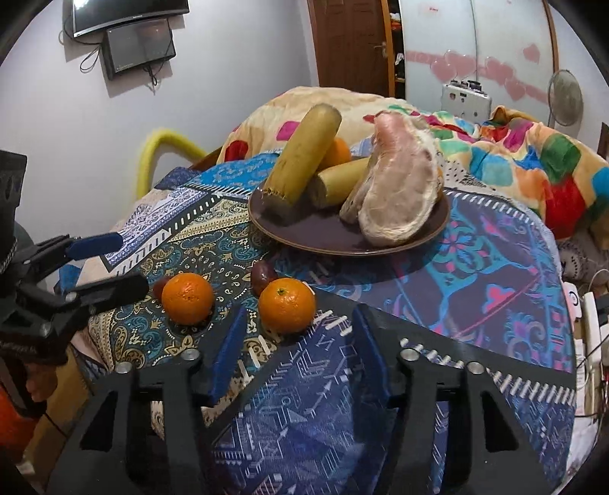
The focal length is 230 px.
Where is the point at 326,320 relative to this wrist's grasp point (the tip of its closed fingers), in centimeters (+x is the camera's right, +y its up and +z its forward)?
(1.6, -0.5, 0.9)

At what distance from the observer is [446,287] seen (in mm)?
142

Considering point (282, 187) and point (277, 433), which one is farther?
point (282, 187)

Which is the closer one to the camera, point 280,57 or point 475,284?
point 475,284

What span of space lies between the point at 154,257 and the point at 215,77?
156.9 centimetres

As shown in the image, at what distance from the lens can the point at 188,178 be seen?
599mm

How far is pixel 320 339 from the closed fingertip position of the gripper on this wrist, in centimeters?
1.8

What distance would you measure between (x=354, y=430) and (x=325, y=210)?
0.597ft

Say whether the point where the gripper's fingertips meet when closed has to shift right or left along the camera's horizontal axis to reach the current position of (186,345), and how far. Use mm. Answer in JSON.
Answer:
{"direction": "left", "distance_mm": 74}

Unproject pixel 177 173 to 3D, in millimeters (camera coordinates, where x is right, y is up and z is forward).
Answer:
(-346, 230, 592)

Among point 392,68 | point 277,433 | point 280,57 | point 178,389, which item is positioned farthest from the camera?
point 280,57

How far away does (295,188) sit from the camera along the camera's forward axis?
0.190m

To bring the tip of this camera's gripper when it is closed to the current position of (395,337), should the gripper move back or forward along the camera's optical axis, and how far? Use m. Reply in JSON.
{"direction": "back", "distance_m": 0.042}

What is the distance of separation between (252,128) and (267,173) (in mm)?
451

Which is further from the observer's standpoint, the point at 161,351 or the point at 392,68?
the point at 392,68

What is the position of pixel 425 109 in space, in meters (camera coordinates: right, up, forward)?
(1.041, 1.164, 1.444)

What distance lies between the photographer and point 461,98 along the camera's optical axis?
3.301 ft

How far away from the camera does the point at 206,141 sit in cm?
132.6

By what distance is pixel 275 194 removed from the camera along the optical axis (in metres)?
0.187

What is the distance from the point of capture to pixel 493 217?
18.7 cm

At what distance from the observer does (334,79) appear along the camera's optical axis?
6.891 ft

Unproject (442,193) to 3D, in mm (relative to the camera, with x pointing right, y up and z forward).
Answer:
(138, 56, 189)

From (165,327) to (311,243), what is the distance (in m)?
0.126

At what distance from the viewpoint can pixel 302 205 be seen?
23.1 centimetres

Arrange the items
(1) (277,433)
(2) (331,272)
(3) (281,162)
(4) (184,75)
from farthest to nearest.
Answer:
(4) (184,75) → (3) (281,162) → (2) (331,272) → (1) (277,433)

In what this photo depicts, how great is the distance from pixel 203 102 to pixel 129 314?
151.3 cm

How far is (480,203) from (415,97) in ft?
6.162
